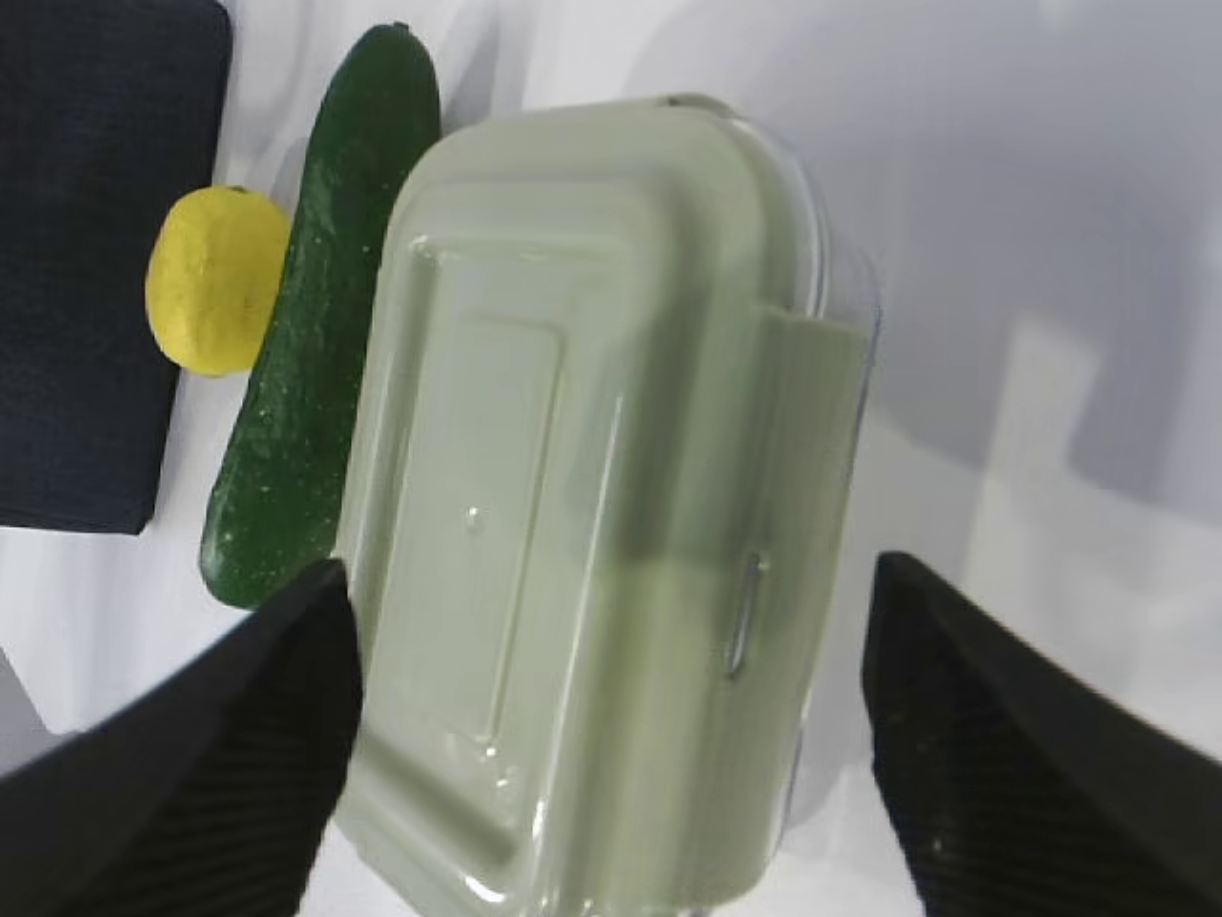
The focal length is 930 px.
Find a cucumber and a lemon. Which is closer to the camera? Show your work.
Cucumber: pixel (277, 491), depth ≈ 27.4 cm
Lemon: pixel (218, 256), depth ≈ 33.3 cm
Comparison: 27.4 < 33.3
Closer: cucumber
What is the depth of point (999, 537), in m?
0.159
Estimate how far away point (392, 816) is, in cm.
17.3
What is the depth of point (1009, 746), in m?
0.080
